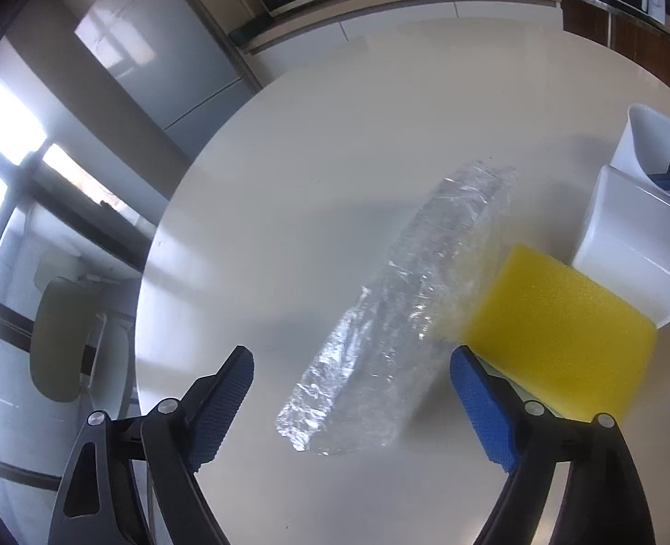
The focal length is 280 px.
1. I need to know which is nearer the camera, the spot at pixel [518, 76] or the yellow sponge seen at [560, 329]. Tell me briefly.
Going with the yellow sponge seen at [560, 329].
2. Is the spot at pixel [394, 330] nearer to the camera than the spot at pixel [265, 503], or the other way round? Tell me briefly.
The spot at pixel [394, 330] is closest.
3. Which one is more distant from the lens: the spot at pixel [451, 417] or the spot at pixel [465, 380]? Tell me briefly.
The spot at pixel [451, 417], it's more distant.
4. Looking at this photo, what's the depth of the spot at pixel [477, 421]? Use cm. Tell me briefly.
7.5 cm from the camera.
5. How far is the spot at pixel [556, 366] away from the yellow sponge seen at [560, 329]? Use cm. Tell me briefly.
Approximately 1.5 cm.
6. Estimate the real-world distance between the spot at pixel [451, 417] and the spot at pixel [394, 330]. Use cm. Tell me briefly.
Roughly 5.8 cm in a straight line.
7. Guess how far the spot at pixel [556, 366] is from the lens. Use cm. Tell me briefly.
Somewhere near 7.8 cm.
